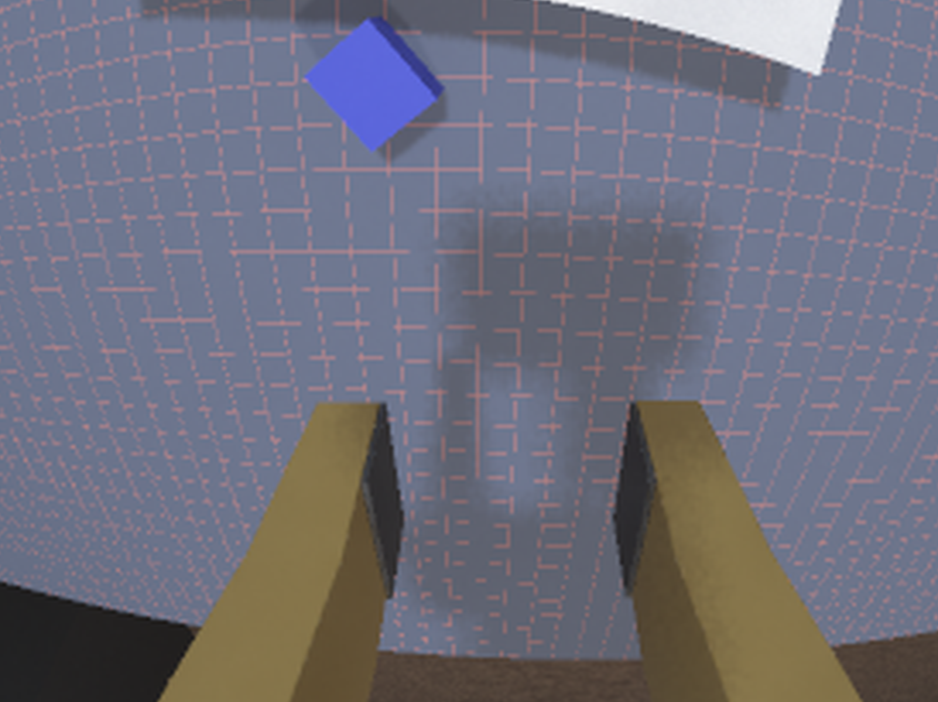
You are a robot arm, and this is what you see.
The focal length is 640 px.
Comparing the spot at pixel (748, 402) with the block at (374, 83), the fingertips are nearer to the block at (374, 83).
